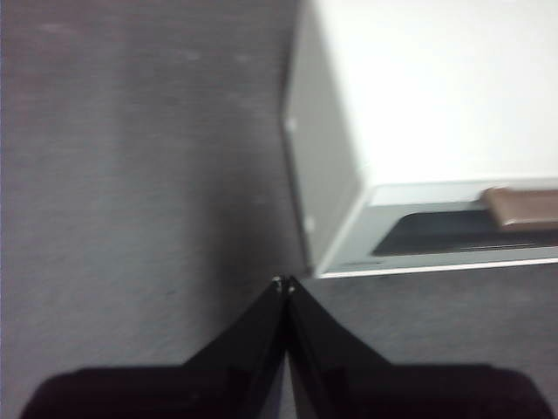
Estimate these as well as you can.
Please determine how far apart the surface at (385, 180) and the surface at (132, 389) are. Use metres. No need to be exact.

0.20 metres

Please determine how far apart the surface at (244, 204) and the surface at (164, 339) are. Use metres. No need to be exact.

0.16 metres

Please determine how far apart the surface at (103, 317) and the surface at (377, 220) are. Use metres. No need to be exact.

0.27 metres

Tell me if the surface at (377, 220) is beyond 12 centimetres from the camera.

Yes

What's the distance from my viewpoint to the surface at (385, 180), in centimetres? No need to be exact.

23 centimetres

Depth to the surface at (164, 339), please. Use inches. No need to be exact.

14 inches

